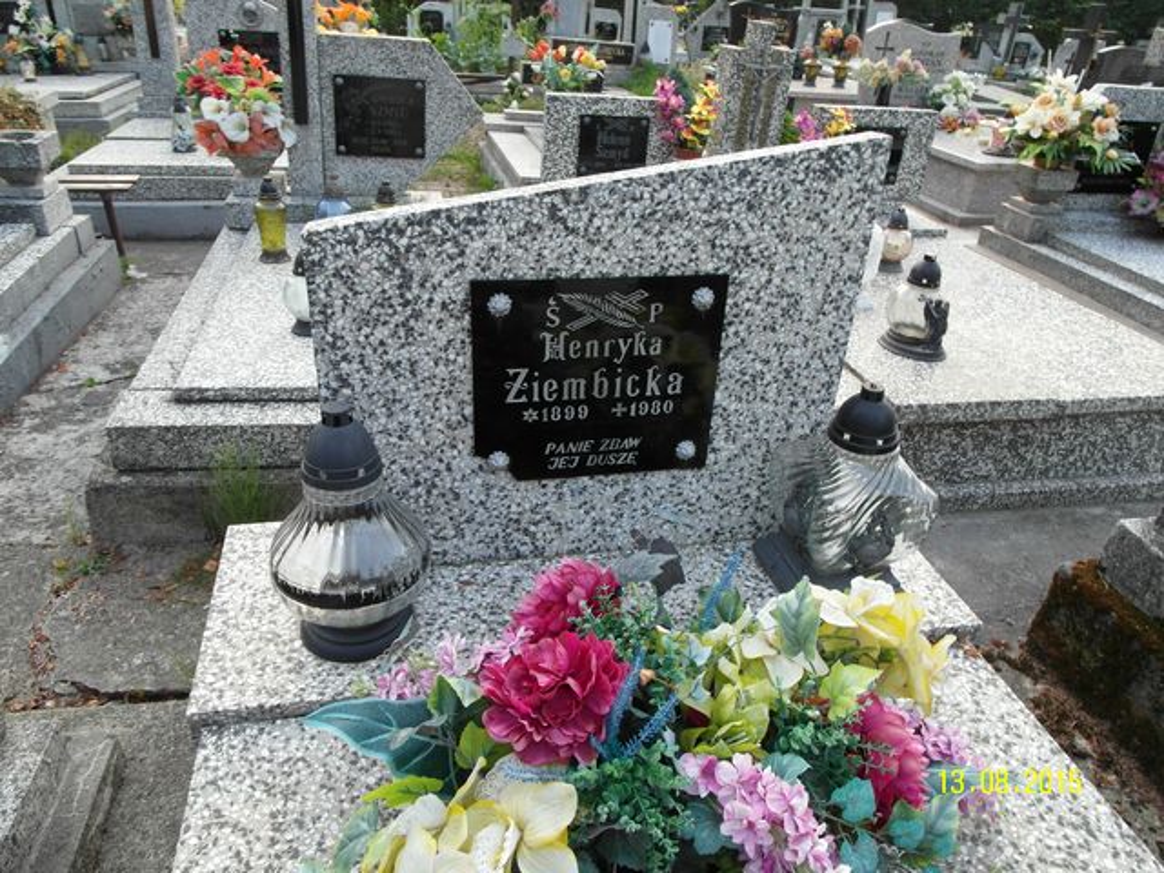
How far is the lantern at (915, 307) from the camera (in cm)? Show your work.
Endpoints: (926, 254), (911, 359)
Real span ~ 28.7 cm
Apparent span = sqrt((926 - 911)**2 + (359 - 254)**2) = 106 px
Focal length ~ 810 px
Distance from the camera = focal length * real span / apparent span = 810 * 28.7 / 106 = 219.3 cm
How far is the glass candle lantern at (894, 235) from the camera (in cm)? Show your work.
Endpoints: (900, 206), (895, 270)
Real span ~ 24.8 cm
Apparent span = sqrt((900 - 895)**2 + (270 - 206)**2) = 64 px
Distance from the camera = focal length * real span / apparent span = 810 * 24.8 / 64 = 313.9 cm
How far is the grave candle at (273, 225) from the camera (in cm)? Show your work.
Endpoints: (268, 176), (272, 262)
Real span ~ 30.5 cm
Apparent span = sqrt((272 - 268)**2 + (262 - 176)**2) = 86 px
Distance from the camera = focal length * real span / apparent span = 810 * 30.5 / 86 = 287.3 cm
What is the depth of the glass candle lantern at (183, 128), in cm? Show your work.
Endpoints: (174, 97), (185, 153)
Real span ~ 28.2 cm
Apparent span = sqrt((185 - 174)**2 + (153 - 97)**2) = 57 px
Distance from the camera = focal length * real span / apparent span = 810 * 28.2 / 57 = 400.7 cm
